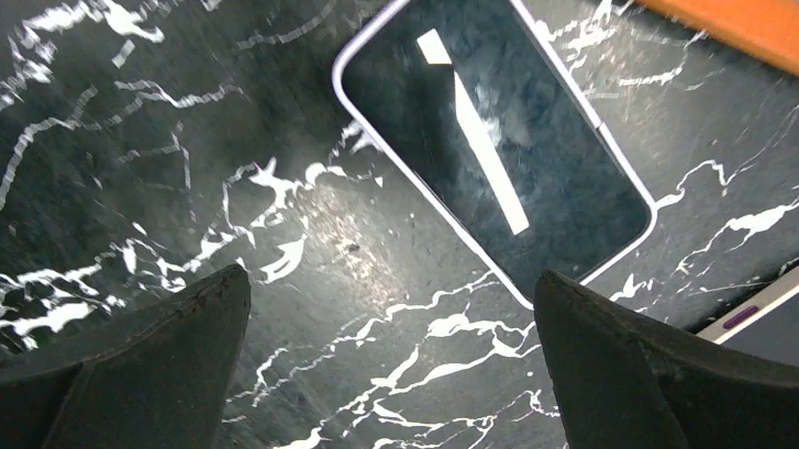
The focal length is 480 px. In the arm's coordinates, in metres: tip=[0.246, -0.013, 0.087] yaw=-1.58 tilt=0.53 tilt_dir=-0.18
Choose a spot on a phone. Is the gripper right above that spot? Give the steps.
Phone: at (455, 87)
Going straight down, the gripper lands at: (376, 207)
Gap right in the picture ~ 0.031 m
Gap up in the picture ~ 0.053 m
Picture right, in the arm's axes = (cos(yaw), sin(yaw)) = (cos(-1.58), sin(-1.58)) = (-0.009, -1.000)
Picture up, in the arm's axes = (-sin(yaw), cos(yaw)) = (1.000, -0.009)
Move = gap right * picture right + gap up * picture up = 0.031 * (-0.009, -1.000) + 0.053 * (1.000, -0.009) = (0.053, -0.031) m
Goal = tip + move = (0.246, -0.013) + (0.053, -0.031) = (0.299, -0.044) m
Length of the move = sqrt(0.053**2 + (-0.031)**2) = 0.061 m
Lined up (within 0.02 m)? 0.061 >= 0.02, so no
